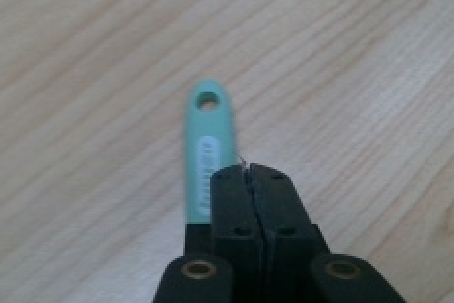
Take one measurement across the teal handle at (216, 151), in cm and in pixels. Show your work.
True span ~ 1.5 cm
Edge pixels: (185, 151), (234, 151)
Span in pixels = 234 - 185 = 49 px
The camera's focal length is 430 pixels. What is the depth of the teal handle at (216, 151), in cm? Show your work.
Depth = focal length * true span / span in pixels = 430 * 1.5 / 49 = 13.2 cm
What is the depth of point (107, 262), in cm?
12.6
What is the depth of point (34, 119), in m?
0.144
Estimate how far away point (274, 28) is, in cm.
14.6
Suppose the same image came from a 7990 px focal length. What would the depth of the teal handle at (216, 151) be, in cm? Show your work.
Depth = focal length * true span / span in pixels = 7990 * 1.5 / 49 = 244.6 cm
